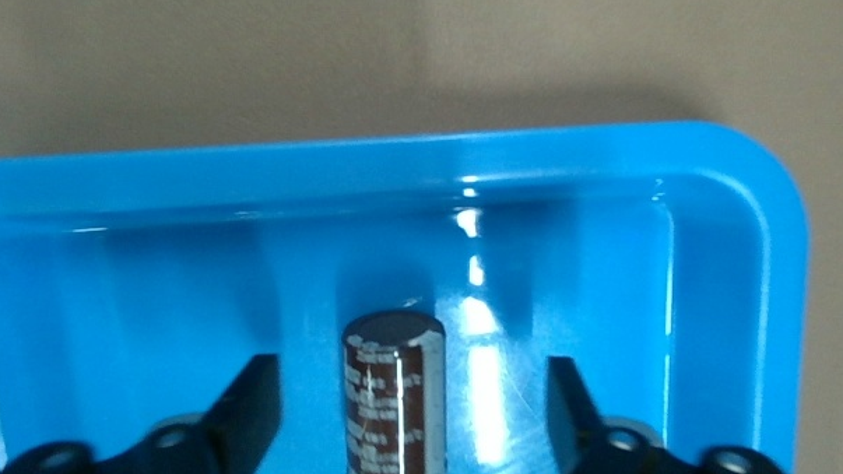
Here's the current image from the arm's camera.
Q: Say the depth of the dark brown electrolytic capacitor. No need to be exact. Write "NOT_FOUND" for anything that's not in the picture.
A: 14 cm
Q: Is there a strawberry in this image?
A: Nope
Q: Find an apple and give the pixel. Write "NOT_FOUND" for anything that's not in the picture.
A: NOT_FOUND
